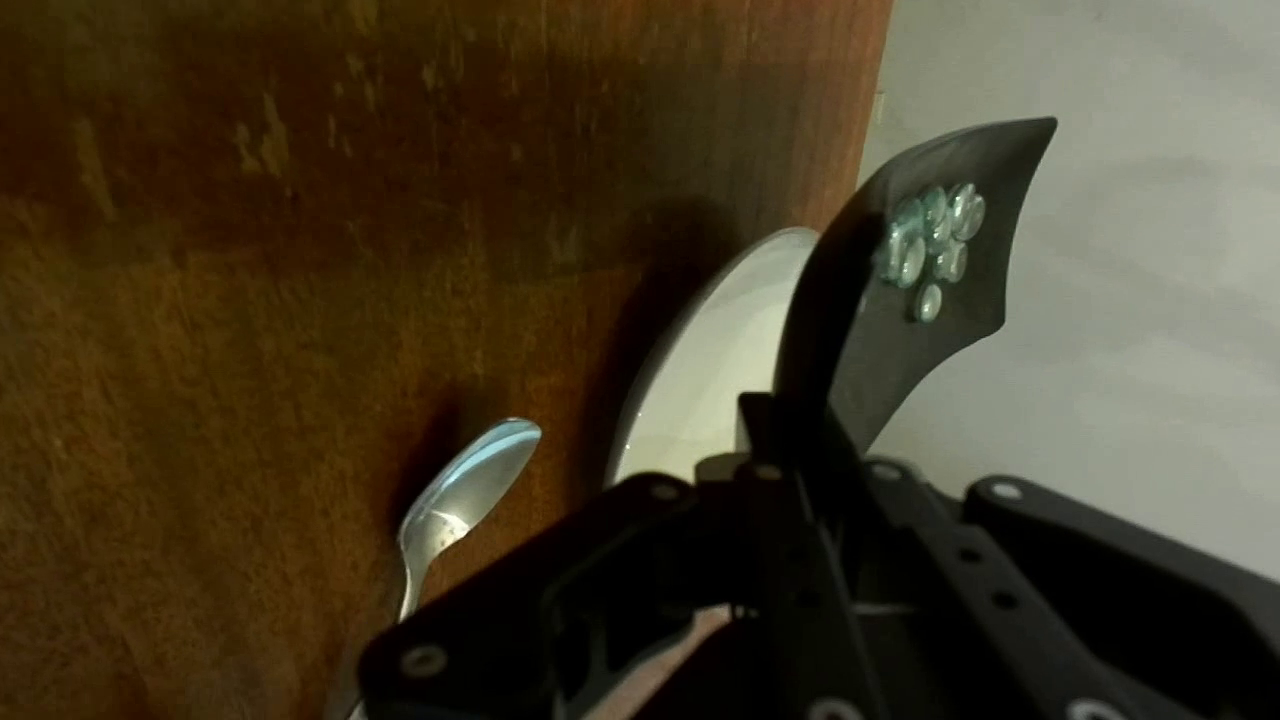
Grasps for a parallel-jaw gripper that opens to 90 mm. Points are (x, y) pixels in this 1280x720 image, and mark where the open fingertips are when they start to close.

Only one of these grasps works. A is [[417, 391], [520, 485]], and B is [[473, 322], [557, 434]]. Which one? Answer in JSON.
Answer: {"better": "A", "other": "slips"}

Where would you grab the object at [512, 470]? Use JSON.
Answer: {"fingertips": [[359, 464], [503, 514]]}

